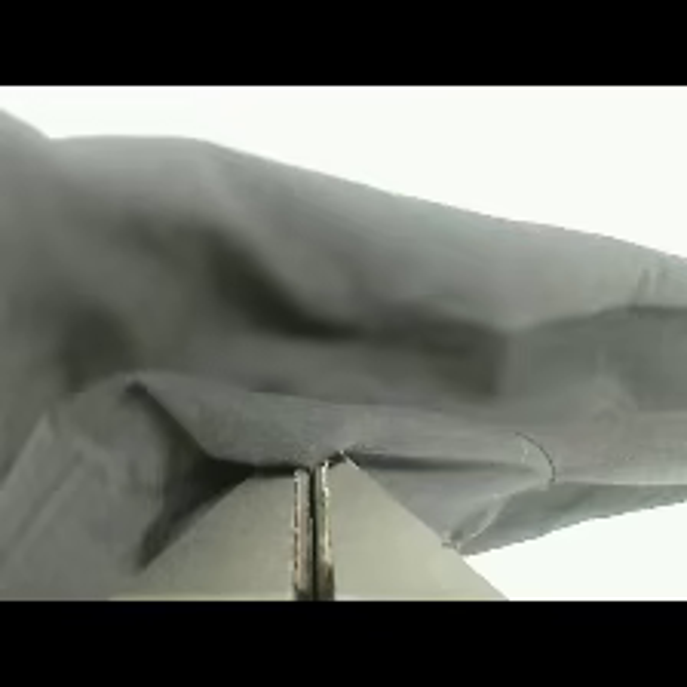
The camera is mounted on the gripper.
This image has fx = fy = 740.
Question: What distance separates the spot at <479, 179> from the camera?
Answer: about 31.4 centimeters

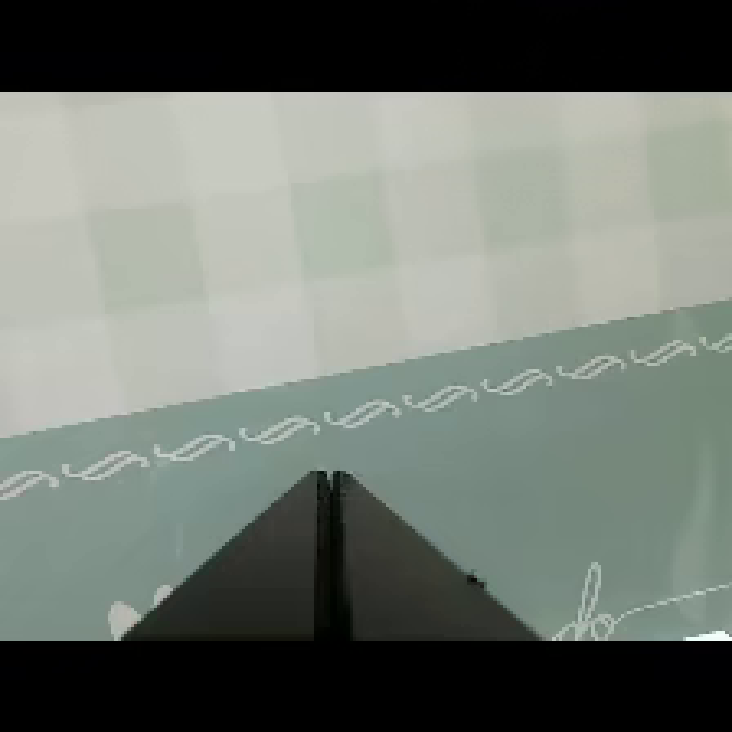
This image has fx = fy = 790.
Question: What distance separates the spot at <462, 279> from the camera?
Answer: about 32.9 centimeters

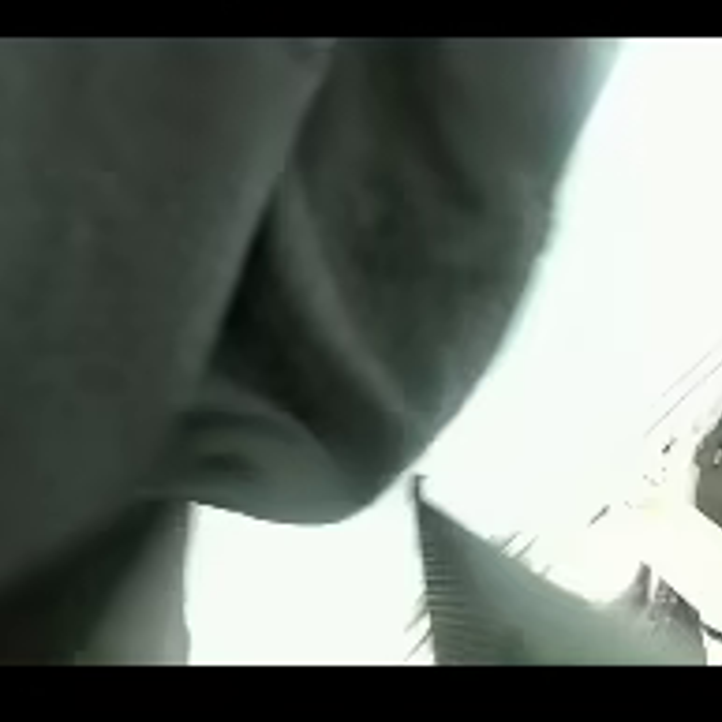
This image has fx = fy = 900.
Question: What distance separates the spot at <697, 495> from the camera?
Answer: about 45.7 centimeters

